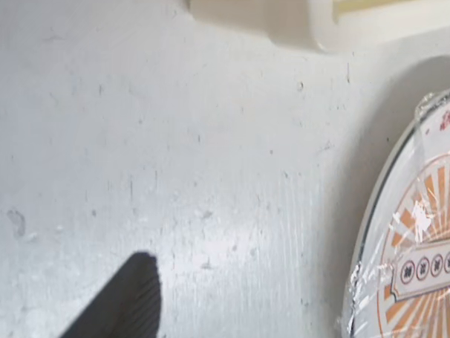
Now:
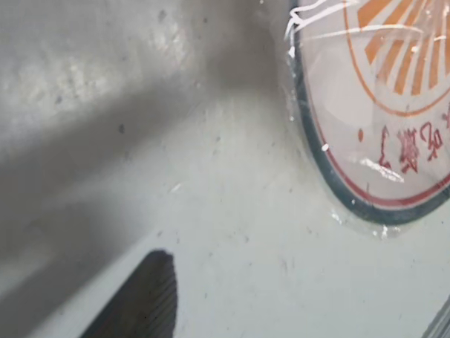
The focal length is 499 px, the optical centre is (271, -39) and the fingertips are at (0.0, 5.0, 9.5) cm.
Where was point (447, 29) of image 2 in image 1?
[447, 315]
